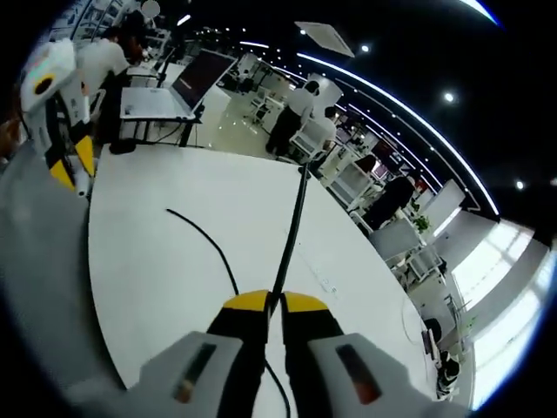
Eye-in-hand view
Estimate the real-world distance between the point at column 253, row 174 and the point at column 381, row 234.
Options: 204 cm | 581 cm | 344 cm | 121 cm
121 cm
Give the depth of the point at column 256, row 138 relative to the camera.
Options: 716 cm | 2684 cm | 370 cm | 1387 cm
370 cm
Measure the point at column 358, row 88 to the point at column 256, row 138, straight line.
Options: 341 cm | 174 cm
341 cm
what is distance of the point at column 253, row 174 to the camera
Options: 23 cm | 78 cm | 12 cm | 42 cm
78 cm
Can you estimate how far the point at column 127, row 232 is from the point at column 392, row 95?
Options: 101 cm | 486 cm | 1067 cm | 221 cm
486 cm
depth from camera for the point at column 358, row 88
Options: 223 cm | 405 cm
405 cm
